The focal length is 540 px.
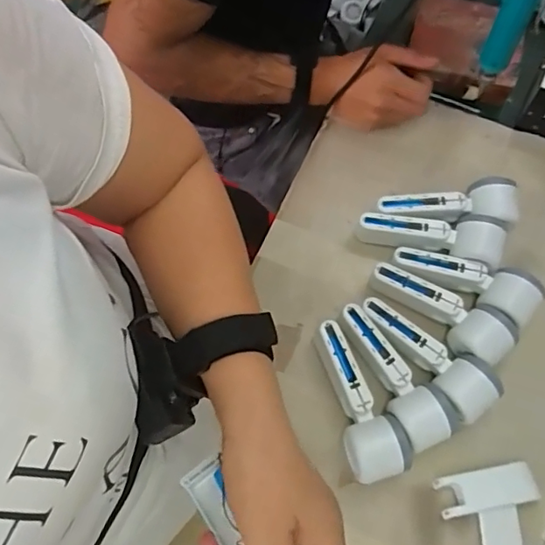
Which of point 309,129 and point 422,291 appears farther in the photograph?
point 309,129

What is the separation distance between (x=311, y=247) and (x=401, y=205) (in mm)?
118

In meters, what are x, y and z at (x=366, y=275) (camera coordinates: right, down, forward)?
(0.113, 0.004, 0.647)

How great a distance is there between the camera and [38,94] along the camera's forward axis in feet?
0.739

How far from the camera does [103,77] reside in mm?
267

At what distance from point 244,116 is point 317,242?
285 mm

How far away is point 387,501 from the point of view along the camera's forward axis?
1.844ft

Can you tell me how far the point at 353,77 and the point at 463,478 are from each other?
0.473m

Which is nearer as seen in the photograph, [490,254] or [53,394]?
[53,394]

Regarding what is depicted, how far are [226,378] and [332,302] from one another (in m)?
0.343

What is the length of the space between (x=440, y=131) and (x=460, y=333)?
28.6 centimetres

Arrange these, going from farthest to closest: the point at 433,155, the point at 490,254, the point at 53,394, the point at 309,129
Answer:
the point at 309,129, the point at 433,155, the point at 490,254, the point at 53,394

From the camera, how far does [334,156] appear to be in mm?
696

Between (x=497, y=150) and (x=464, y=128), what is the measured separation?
0.053m

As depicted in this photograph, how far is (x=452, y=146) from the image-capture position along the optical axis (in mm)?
706

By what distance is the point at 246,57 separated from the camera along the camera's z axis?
63.7cm

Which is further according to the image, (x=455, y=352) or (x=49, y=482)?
(x=455, y=352)

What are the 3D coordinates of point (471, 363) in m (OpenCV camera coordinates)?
(0.208, 0.095, 0.558)

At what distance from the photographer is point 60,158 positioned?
0.245m

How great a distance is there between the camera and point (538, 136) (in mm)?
696

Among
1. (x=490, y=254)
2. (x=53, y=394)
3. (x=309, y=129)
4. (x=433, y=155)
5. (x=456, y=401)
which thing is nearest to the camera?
(x=53, y=394)

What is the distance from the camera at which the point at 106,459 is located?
0.801ft

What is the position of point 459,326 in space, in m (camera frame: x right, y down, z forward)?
(0.205, 0.059, 0.586)
